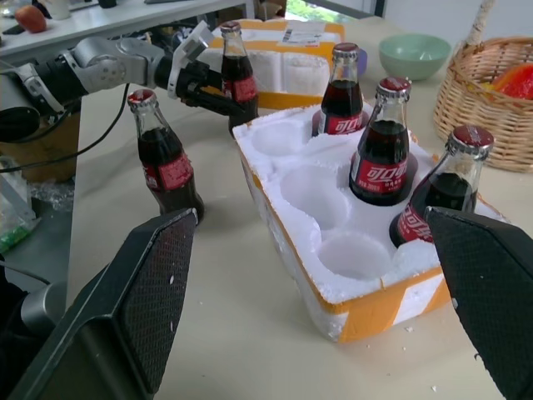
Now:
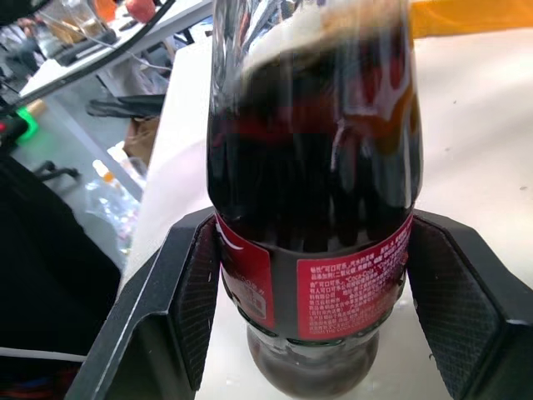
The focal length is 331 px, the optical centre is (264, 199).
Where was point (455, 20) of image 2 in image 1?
hidden
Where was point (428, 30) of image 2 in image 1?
hidden
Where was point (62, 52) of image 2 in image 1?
out of view
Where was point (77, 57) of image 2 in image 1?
out of view
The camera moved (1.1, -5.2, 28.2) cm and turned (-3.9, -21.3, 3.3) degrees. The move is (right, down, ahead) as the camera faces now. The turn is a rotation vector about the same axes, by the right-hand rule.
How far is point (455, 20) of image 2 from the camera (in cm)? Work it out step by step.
Match in image 1: hidden, so can't triangulate
Depth by eye ≈ 28.6 cm
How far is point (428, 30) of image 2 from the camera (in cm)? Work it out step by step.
Match in image 1: hidden, so can't triangulate
Depth by eye ≈ 30.1 cm
